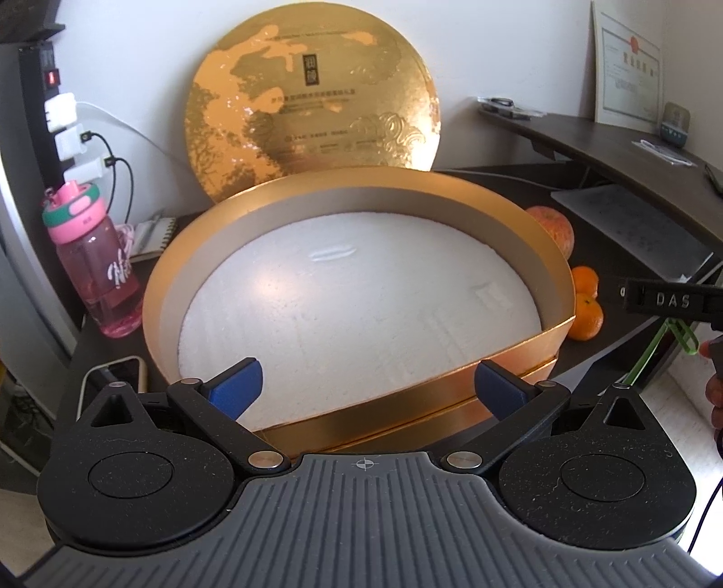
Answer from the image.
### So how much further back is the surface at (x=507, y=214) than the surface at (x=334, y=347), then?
~62 mm

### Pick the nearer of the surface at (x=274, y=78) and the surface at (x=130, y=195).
The surface at (x=274, y=78)

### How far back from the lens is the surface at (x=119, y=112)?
~366 mm

